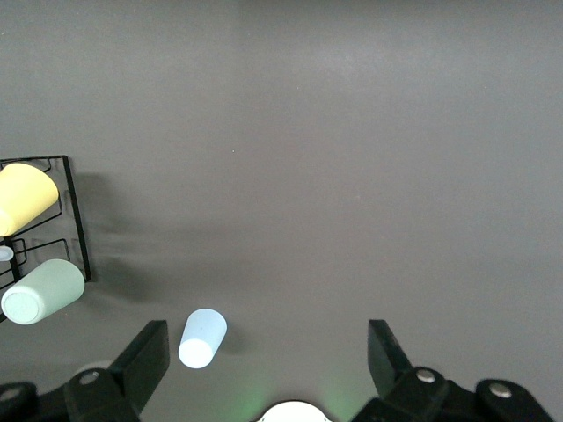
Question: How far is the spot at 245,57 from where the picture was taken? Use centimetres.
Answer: 52.2 cm

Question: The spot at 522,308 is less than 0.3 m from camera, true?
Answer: no

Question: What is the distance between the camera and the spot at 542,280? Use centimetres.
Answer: 62.0 cm

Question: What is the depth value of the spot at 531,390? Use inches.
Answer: 26.9 in

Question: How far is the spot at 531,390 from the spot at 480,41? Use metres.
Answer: 0.674 m

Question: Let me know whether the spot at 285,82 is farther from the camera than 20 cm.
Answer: yes

